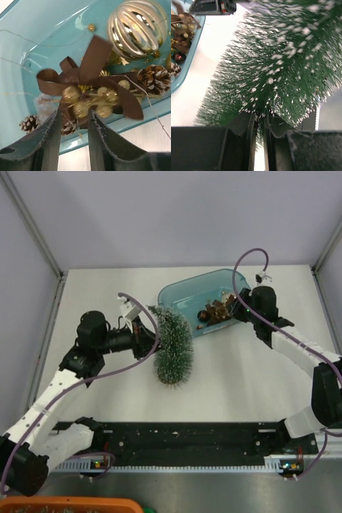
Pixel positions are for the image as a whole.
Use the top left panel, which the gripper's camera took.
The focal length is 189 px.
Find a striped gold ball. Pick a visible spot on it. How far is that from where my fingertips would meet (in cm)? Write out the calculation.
Where the fingertips would meet: pixel (74, 114), depth ≈ 14.9 cm
Striped gold ball: pixel (137, 19), depth ≈ 21.1 cm
Ahead = object depth - fingertip depth = 21.1 - 14.9 = 6.2 cm
Right of the fingertips ≈ 6.9 cm
Down from the fingertips ≈ -9.7 cm
Total distance = √(ahead² + right² + down²) = √(6.2² + 6.9² + (-9.7)²) = 13.4 cm
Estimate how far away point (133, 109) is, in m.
0.175
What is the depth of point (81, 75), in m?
0.170
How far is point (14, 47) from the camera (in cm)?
37.4
